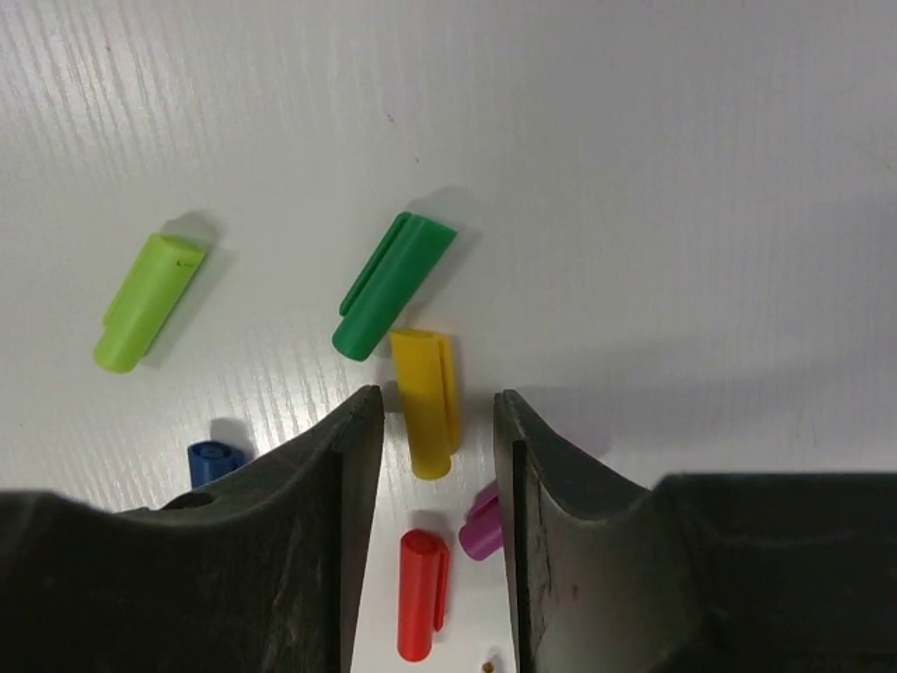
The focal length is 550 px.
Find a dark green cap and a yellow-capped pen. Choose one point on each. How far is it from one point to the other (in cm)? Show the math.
Dark green cap: pixel (415, 241), depth: about 13.2 cm
Yellow-capped pen: pixel (422, 354), depth: about 13.8 cm
Gap in the image plane: about 2.7 cm
Depth gap = 13.8 - 13.2 = 0.6 cm
Distance = sqrt(gap in the image plane^2 + depth gap^2) = sqrt(2.7^2 + 0.6^2) = 2.8 cm
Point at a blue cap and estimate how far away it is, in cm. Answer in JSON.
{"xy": [213, 459], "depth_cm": 15.2}
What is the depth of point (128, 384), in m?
0.16
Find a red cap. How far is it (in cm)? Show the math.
Location: (425, 557)
Opposite edges: (400, 594), (445, 596)
Apparent span = sqrt((445 - 400)^2 + (596 - 594)^2) = 45 px
Actual span: about 1.4 cm
Distance from the camera = focal length * actual span / apparent span = 550 * 1.4 / 45 = 17.1 cm
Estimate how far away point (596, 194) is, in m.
0.13
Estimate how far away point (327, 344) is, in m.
0.15
